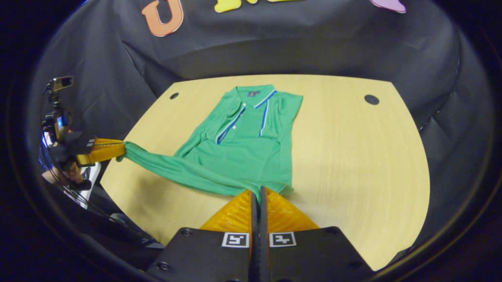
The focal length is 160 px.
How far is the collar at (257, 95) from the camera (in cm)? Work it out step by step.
Real size: about 12.4 cm
Edges: (237, 97), (271, 95)
Size in the image = sqrt((271 - 237)^2 + (97 - 95)^2) = 34 px
Distance from the camera = focal length * real size / size in the image = 160 * 12.4 / 34 = 58.4 cm
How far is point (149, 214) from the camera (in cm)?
28.0
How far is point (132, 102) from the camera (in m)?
0.786
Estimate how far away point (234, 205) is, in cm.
11.1
